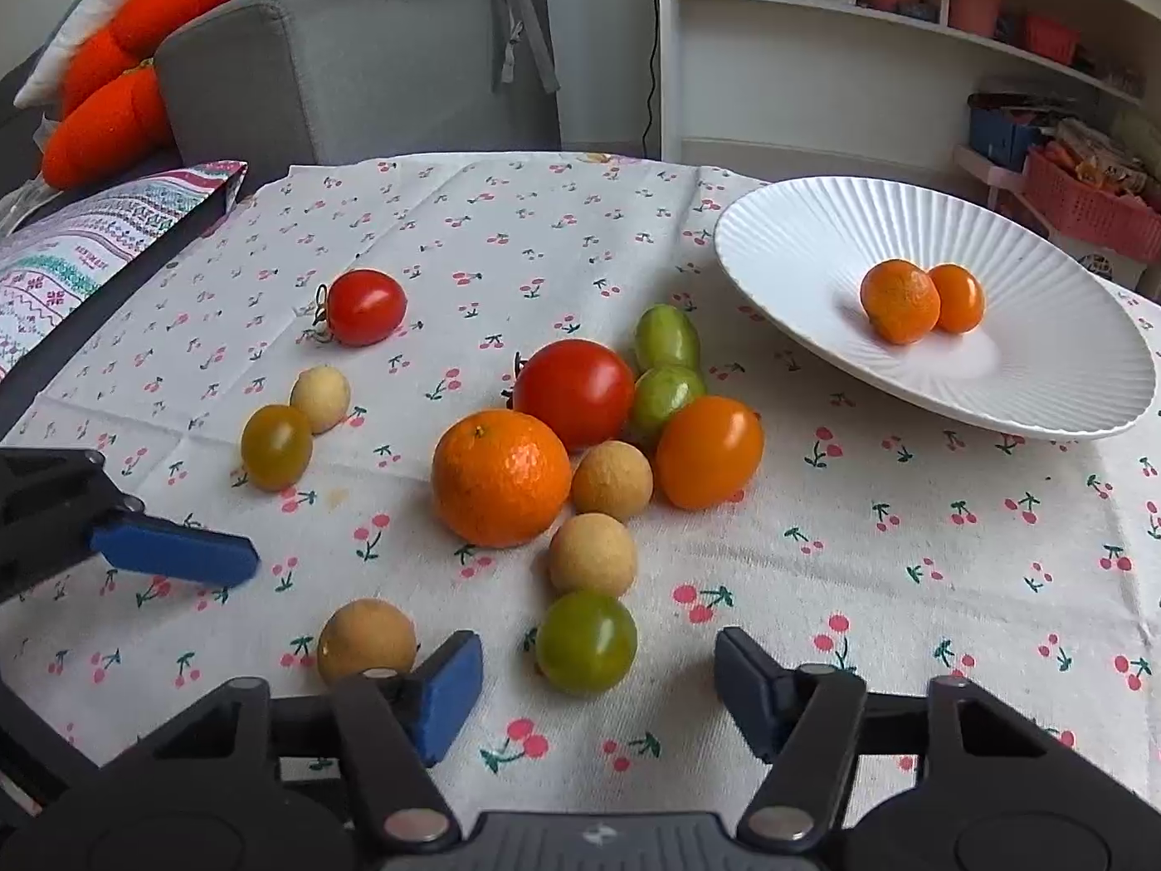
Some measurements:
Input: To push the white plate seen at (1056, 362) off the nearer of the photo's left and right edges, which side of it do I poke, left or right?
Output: left
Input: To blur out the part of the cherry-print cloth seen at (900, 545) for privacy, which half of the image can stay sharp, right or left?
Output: left
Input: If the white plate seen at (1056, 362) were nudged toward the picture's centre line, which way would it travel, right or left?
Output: left
